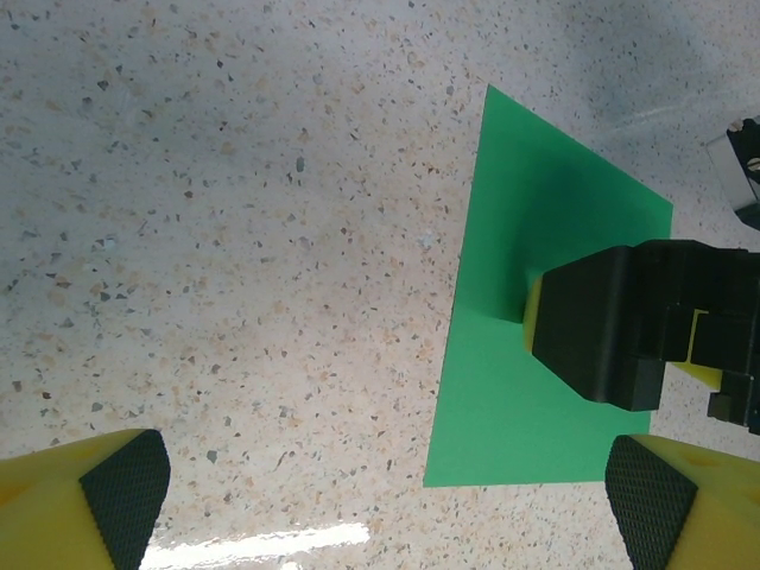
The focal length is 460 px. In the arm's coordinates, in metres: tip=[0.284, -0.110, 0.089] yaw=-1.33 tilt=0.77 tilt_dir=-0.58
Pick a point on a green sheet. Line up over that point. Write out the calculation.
Green sheet: pixel (550, 202)
Spot straight below the gripper: (252, 387)
Offset right in the picture: about 0.161 m
Offset up in the picture: about 0.082 m
Picture right, in the arm's axes = (cos(yaw), sin(yaw)) = (cos(-1.33), sin(-1.33)) = (0.238, -0.971)
Picture up, in the arm's axes = (-sin(yaw), cos(yaw)) = (0.971, 0.238)
Move = offset right * picture right + offset up * picture up = 0.161 * (0.238, -0.971) + 0.082 * (0.971, 0.238) = (0.118, -0.137) m
Target = tip + move = (0.284, -0.110) + (0.118, -0.137) = (0.402, -0.247) m
Distance to move = sqrt(0.118^2 + (-0.137)^2) = 0.181 m
Lined up before moving (within 0.02 m)? 0.181 >= 0.02, so no
